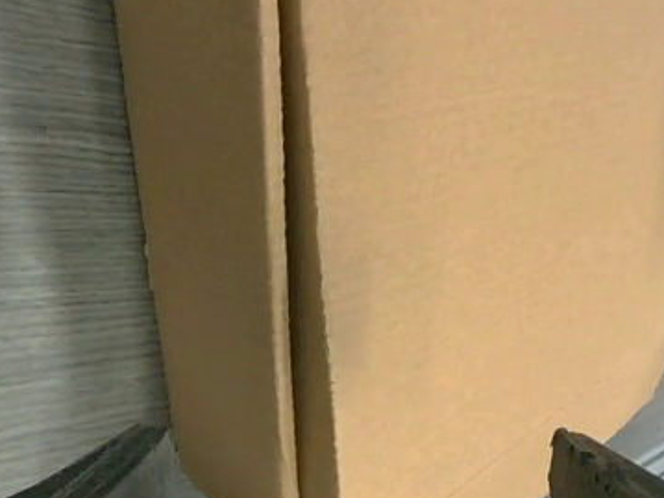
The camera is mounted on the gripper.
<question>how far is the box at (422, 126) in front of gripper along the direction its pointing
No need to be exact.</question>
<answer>Something like 7 cm.</answer>
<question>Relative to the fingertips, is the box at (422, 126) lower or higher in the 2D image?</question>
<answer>The box at (422, 126) is higher in the 2D image.</answer>
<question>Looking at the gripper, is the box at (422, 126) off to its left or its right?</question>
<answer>Hmm, right.</answer>
